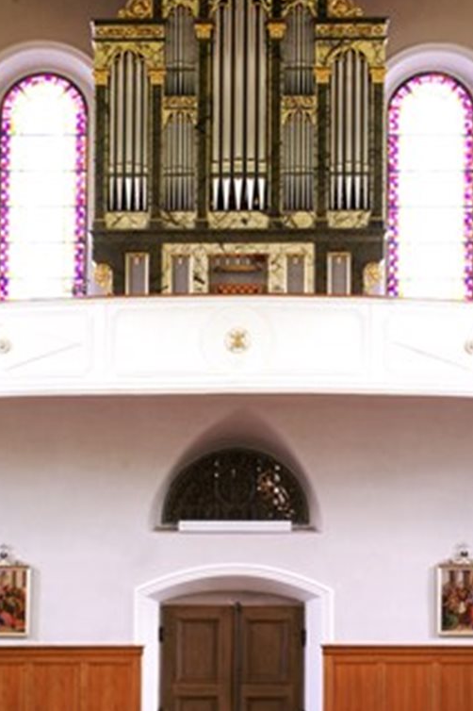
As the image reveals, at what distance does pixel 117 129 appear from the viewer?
841 inches

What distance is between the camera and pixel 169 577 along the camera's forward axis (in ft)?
70.8

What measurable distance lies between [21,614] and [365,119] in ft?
23.0

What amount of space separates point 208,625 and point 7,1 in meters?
8.14

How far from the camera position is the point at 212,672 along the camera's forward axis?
22.3 m

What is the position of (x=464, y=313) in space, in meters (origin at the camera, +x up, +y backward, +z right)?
(0.44, -19.58, 2.41)

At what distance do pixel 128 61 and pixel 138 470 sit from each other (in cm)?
475

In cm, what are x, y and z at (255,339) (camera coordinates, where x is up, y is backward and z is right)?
(16, -1932, 20)

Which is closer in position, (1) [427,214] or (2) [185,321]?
(2) [185,321]

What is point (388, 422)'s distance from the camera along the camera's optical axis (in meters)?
21.6

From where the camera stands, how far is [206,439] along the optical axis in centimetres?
2193

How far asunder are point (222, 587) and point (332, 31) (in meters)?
6.73

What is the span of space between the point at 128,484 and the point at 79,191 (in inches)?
159

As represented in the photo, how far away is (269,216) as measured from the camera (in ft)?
68.8

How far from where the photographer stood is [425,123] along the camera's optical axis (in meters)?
23.5

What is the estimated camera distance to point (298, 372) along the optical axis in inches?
757

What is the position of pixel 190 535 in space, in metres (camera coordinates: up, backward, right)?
(-2.11, -21.68, -0.54)

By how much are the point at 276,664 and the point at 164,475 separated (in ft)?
9.02

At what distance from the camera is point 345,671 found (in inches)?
850
